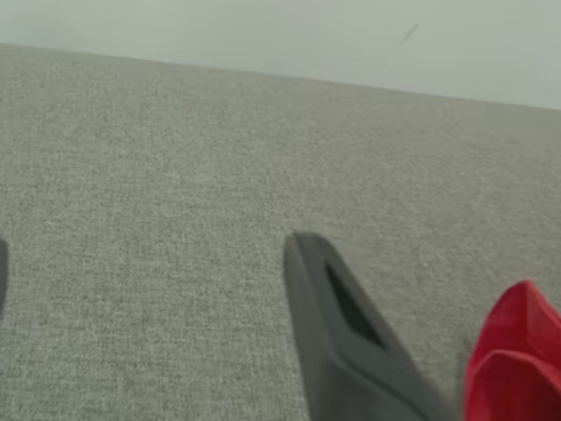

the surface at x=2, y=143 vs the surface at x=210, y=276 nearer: the surface at x=210, y=276
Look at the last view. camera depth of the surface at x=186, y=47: 60 cm
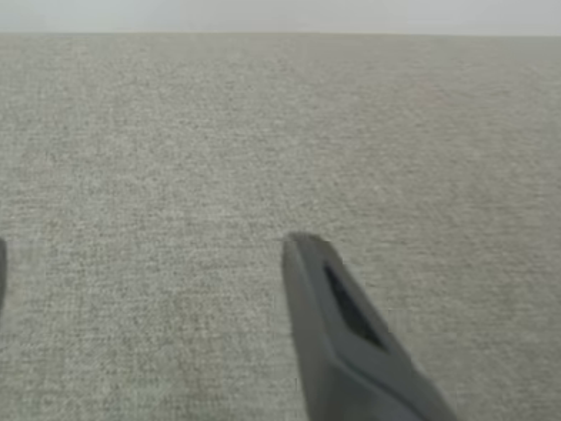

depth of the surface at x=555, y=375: 17 cm
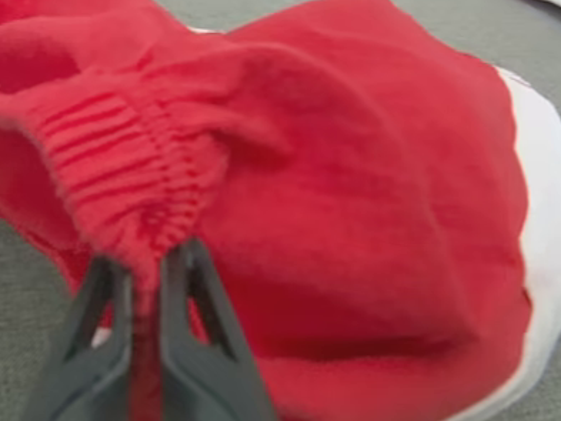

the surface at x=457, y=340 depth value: 14 cm
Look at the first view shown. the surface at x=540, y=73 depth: 69 cm
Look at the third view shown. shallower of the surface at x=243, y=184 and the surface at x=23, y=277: the surface at x=243, y=184
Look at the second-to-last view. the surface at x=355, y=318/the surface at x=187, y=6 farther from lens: the surface at x=187, y=6
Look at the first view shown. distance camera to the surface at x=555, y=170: 40 cm
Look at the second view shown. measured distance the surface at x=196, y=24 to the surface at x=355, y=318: 44 cm
